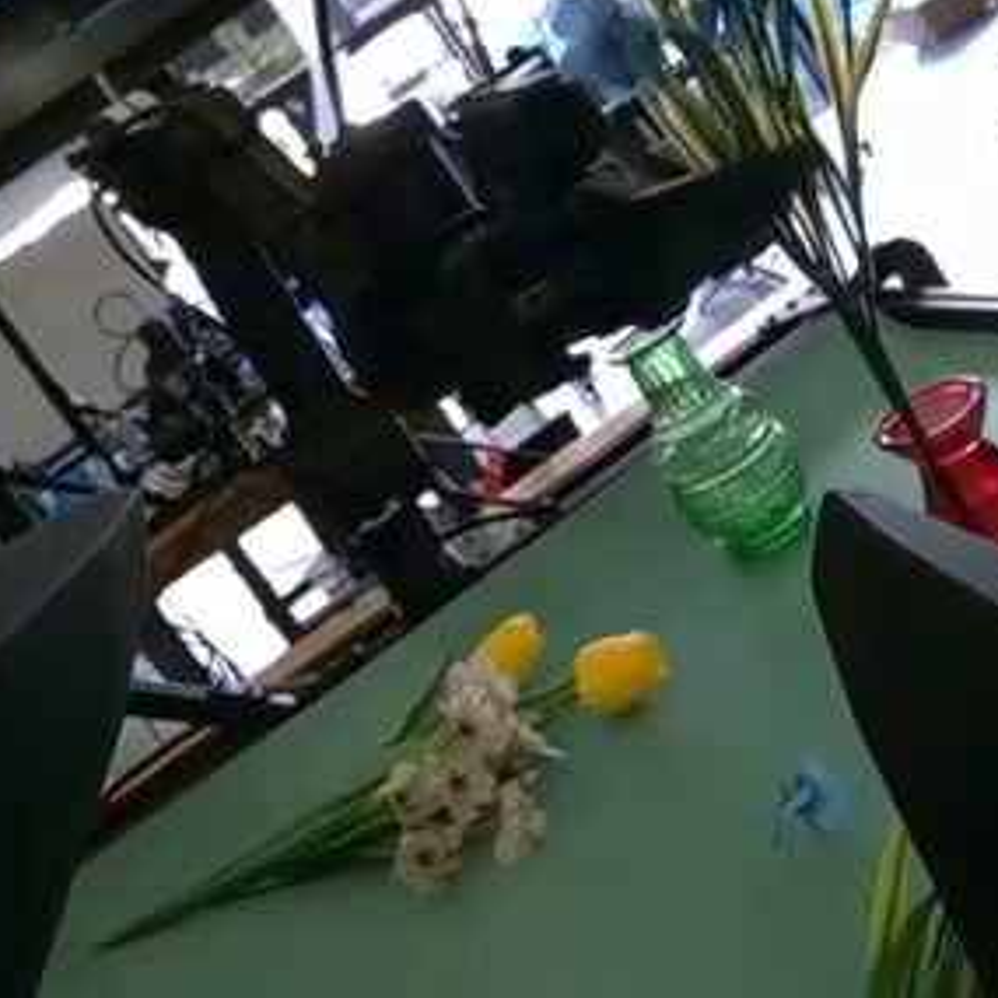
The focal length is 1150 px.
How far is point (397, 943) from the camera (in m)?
0.507
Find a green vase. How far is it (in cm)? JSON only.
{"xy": [730, 467], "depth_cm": 60.3}
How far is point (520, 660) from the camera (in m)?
0.638
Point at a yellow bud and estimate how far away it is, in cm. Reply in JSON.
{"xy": [621, 663], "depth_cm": 55.3}
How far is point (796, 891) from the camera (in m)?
0.393
